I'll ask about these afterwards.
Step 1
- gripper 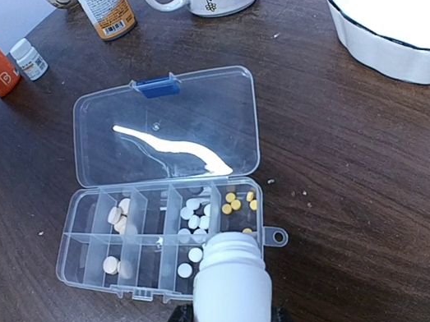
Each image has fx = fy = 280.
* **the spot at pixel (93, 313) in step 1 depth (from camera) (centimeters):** 14.6
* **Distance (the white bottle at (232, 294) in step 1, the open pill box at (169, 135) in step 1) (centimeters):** 11.5
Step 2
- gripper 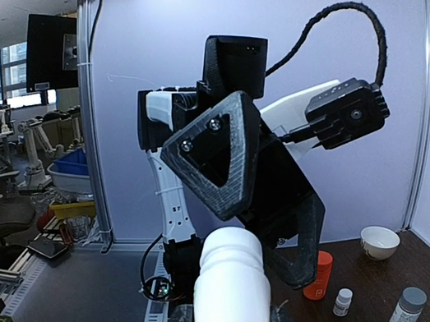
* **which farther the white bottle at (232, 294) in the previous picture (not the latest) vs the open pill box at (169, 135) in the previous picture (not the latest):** open pill box
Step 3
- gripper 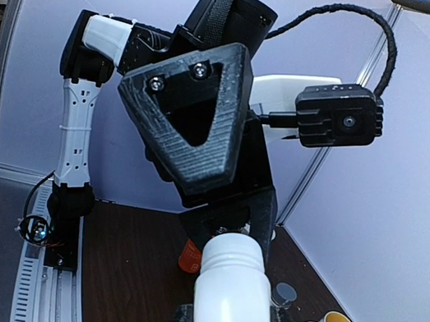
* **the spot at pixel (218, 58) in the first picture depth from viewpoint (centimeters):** 24.0
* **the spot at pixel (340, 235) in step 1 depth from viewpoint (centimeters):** 13.6
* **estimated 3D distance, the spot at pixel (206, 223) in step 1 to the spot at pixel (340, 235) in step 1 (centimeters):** 7.5
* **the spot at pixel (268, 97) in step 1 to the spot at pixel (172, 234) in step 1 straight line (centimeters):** 11.9
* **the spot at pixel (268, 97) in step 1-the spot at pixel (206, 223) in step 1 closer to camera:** spot at pixel (206, 223) in step 1
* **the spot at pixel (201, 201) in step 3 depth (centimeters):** 18.4
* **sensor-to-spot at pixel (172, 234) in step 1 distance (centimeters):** 15.0
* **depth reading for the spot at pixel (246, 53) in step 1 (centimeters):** 23.4
